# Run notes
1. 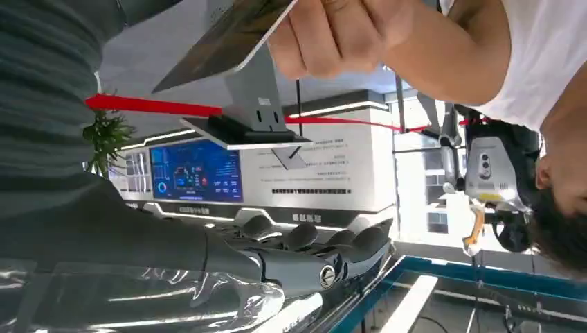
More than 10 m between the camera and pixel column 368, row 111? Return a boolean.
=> False
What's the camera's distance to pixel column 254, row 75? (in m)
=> 1.18 m
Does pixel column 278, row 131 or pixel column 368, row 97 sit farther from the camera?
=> Pixel column 368, row 97
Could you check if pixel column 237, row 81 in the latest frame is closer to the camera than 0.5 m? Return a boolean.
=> False
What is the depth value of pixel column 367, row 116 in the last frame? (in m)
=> 5.22 m
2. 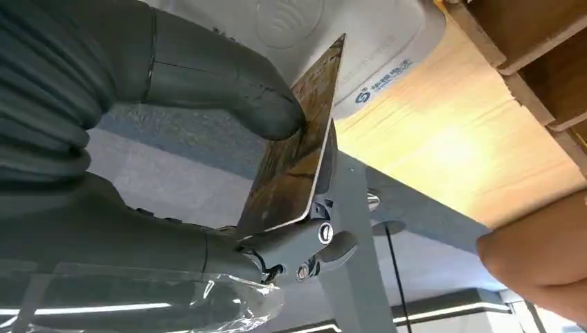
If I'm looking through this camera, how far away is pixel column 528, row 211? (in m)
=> 0.38 m
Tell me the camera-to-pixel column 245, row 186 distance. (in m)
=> 1.72 m
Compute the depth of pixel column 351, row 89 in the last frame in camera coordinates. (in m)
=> 0.18 m
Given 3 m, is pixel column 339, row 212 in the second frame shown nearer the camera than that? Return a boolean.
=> True
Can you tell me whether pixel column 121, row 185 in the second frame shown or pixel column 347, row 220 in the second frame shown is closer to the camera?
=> Pixel column 347, row 220 in the second frame shown
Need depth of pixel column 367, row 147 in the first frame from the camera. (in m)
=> 5.27 m
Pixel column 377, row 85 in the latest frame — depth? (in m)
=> 0.17 m
